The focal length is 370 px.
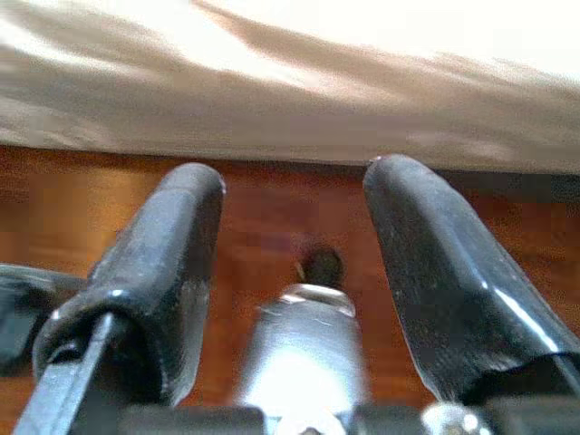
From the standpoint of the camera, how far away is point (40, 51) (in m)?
0.288

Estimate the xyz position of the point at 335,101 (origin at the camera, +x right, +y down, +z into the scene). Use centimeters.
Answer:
(4.2, -10.3, 33.0)

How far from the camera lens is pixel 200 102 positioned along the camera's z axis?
335 mm

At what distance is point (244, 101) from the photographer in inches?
13.12

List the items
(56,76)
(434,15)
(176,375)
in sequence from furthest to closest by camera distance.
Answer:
1. (56,76)
2. (434,15)
3. (176,375)

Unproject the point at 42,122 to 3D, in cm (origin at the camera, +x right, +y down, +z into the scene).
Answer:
(-28.4, -10.5, 41.4)

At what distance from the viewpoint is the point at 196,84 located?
0.309m

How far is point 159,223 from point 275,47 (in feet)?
0.832

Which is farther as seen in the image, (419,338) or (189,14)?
(189,14)

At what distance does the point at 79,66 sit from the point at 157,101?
0.067 meters

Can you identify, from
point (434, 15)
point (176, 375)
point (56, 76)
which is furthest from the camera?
point (56, 76)

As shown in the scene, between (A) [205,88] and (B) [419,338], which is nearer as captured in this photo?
(B) [419,338]

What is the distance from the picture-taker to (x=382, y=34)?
268mm

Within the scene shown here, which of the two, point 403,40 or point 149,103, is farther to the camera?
point 149,103

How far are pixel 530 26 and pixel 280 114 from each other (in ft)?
0.685

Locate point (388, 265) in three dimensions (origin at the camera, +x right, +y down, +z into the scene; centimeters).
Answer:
(2.4, 1.2, 8.6)

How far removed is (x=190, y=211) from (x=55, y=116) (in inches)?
16.35

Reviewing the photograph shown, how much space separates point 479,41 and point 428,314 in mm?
270

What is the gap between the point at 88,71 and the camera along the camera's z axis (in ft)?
0.997

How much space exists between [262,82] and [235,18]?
0.177ft

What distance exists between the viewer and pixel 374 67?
0.950 feet

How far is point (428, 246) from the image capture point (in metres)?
0.066

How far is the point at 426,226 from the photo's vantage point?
6.7cm
